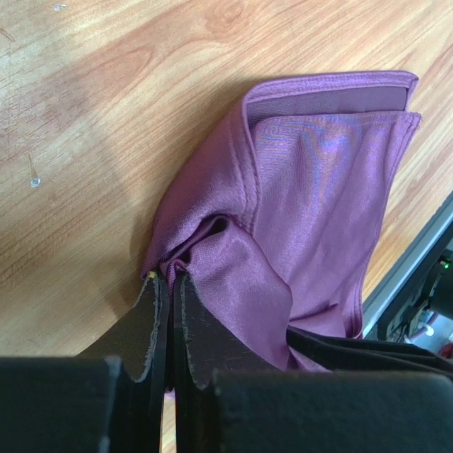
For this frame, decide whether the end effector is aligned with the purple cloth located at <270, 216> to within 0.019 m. no
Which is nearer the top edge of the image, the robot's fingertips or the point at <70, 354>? the robot's fingertips
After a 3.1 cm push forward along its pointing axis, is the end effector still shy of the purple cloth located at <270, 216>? yes
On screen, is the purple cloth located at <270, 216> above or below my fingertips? above
